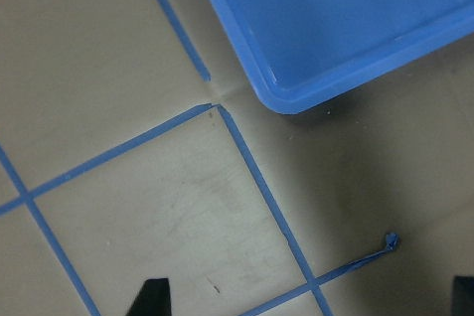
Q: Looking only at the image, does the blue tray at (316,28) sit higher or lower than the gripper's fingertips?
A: higher
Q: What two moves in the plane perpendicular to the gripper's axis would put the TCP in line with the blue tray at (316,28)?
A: 2.6 centimeters right / 11.4 centimeters up
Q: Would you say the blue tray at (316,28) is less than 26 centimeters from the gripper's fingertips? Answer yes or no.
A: no
